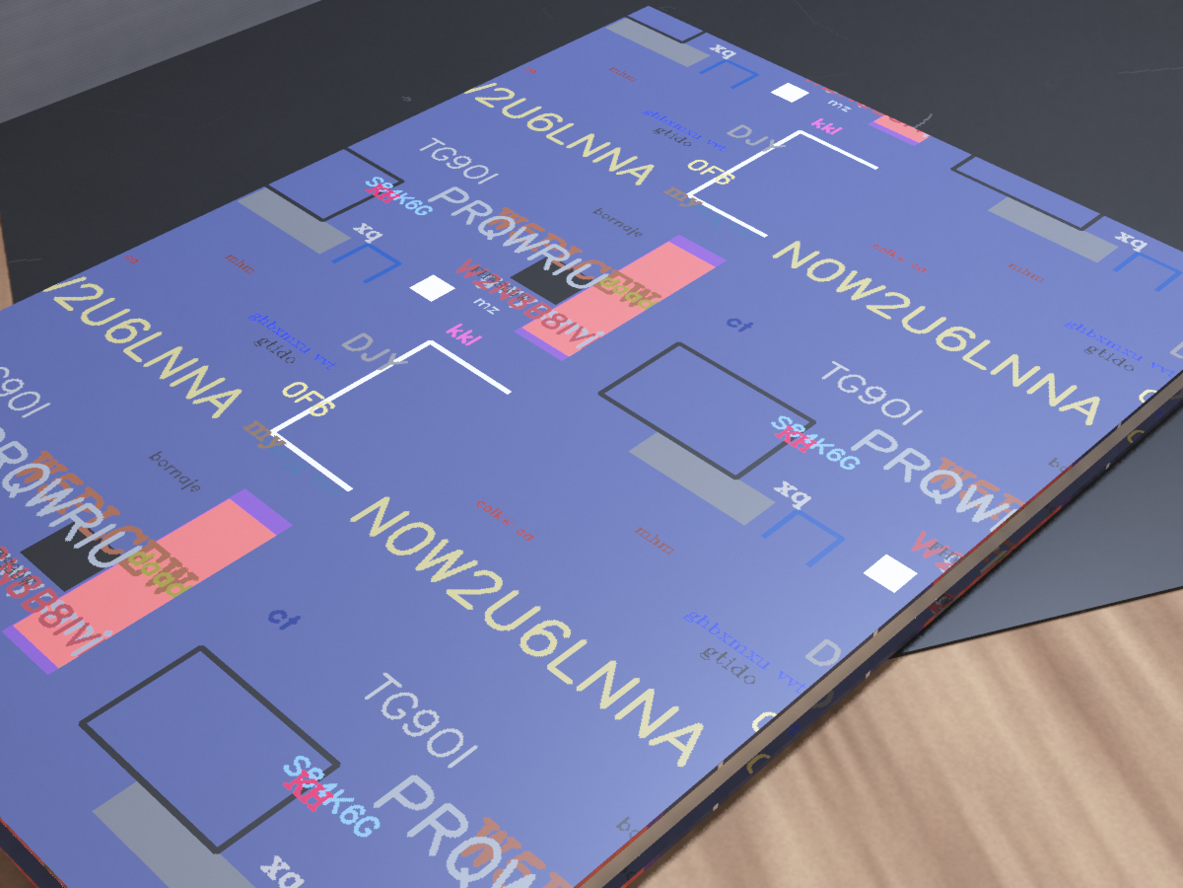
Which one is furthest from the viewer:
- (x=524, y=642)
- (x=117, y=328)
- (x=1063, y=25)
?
(x=1063, y=25)

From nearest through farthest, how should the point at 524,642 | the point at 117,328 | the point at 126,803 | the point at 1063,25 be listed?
the point at 126,803 → the point at 524,642 → the point at 117,328 → the point at 1063,25

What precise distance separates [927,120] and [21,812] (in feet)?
0.72

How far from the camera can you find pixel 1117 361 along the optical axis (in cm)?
27.7

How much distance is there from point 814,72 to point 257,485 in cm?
16.6

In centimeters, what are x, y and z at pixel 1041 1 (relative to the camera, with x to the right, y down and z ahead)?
(9.8, -9.6, 38.9)

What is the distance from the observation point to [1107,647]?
244mm

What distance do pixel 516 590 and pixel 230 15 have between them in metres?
0.18

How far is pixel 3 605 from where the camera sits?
0.23 metres

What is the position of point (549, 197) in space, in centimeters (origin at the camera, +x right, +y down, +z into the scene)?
(-0.7, -4.2, 30.8)

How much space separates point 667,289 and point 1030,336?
5.8 centimetres

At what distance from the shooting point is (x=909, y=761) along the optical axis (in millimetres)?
228

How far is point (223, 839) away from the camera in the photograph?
204 mm

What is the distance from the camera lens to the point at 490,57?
36.3cm

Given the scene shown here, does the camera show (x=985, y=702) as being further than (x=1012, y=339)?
No

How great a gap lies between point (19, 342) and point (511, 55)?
0.13 metres

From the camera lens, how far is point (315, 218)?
30.1cm

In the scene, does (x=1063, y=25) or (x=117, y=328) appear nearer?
(x=117, y=328)

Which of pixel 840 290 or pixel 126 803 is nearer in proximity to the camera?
pixel 126 803

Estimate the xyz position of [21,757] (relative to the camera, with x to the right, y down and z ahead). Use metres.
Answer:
(-0.068, 0.037, 0.212)

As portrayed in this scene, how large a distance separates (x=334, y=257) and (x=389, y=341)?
2.5 cm

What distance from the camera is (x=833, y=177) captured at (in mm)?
315

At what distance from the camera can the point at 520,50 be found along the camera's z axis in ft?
1.20
